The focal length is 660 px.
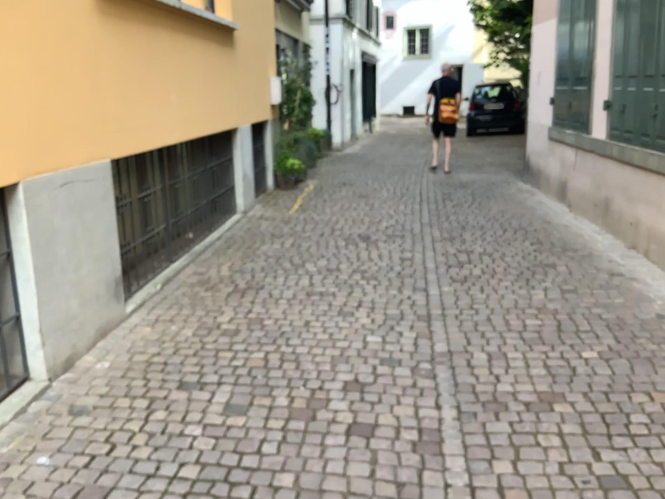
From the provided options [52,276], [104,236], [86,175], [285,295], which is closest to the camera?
[52,276]

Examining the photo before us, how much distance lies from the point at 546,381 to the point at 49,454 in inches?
91.3

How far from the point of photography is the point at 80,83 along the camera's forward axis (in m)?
3.63

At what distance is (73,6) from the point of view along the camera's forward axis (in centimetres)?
356

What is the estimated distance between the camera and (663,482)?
2477mm

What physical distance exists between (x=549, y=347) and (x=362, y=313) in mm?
1202

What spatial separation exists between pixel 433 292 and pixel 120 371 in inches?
89.2

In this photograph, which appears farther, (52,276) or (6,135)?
(52,276)

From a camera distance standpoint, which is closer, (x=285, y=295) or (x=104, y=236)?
(x=104, y=236)

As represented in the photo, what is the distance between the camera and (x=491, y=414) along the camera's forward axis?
3030 millimetres

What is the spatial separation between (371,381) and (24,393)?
1698mm

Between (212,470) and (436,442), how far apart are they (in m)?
0.94

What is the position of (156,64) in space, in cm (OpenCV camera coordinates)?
(-129, -135, 483)

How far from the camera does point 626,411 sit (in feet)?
9.78

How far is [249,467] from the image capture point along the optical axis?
8.62 ft

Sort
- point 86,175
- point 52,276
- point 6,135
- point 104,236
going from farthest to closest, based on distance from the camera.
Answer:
point 104,236
point 86,175
point 52,276
point 6,135

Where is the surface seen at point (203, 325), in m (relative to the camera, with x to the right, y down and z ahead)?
(-0.81, 0.48, 4.12)

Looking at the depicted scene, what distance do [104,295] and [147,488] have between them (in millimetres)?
1698

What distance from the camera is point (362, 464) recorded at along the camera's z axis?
2654mm

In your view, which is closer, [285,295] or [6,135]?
[6,135]

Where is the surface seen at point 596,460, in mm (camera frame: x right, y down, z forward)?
(1041, 836, 2628)

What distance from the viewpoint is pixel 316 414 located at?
120 inches

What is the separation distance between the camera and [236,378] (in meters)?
3.41
